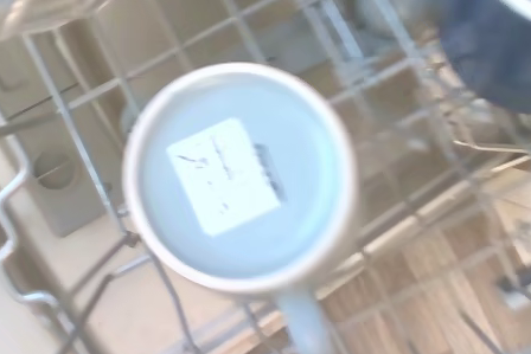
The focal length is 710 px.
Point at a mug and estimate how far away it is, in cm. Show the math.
Location: (238, 179)
Opposite edges: (145, 108), (346, 253)
Size in the image = √((346 - 145)² + (253 - 108)²) = 248 px
Actual size ≈ 8.5 cm
Depth = focal length · actual size / size in the image = 710 · 8.5 / 248 = 24.3 cm
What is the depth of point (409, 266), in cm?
100.7
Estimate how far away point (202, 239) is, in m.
0.237
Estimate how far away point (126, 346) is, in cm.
58.6
